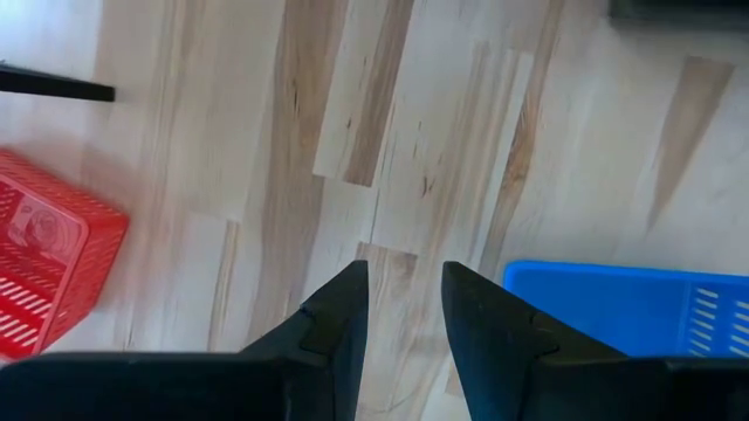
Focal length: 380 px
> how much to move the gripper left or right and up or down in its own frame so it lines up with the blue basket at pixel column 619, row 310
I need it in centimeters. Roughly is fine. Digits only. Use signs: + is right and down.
[16, 10]
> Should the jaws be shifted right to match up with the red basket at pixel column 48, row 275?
No
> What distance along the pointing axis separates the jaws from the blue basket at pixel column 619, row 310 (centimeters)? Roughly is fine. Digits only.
13
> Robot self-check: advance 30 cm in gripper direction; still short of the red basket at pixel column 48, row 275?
No
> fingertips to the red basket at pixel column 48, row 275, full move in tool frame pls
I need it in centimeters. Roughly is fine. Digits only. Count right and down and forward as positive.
[-28, 9, 17]
